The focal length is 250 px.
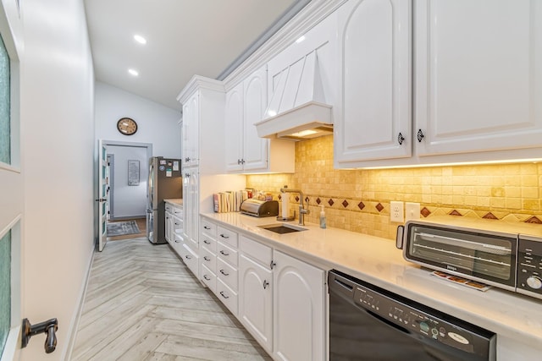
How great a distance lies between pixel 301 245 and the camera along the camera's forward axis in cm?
146

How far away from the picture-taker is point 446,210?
134cm

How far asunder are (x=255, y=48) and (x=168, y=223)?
11.1ft

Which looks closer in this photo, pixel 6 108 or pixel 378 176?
pixel 6 108

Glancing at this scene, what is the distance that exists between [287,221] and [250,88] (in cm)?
138

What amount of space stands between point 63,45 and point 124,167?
6996 mm

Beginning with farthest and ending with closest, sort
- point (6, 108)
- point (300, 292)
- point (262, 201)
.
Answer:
point (262, 201) → point (300, 292) → point (6, 108)

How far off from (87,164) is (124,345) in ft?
8.17

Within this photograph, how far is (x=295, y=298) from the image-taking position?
143cm

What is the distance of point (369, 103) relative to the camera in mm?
1354

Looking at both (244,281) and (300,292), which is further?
(244,281)

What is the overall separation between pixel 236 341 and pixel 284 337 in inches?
27.1

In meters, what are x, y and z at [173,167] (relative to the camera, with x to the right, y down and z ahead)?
(-1.93, -0.25, 4.92)

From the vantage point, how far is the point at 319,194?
83.9 inches

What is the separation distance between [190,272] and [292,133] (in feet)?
8.37

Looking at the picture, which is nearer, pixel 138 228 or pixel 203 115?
pixel 203 115

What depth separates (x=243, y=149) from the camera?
266cm

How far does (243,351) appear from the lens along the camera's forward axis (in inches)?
74.8

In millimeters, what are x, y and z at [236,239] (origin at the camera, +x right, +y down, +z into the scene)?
(-286, 494, 2082)

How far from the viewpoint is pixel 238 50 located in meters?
3.02

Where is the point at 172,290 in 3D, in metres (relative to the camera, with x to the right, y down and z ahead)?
(-1.15, 1.28, 2.91)

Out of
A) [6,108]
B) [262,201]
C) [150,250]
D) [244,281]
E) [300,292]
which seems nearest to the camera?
[6,108]

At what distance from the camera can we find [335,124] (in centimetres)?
157
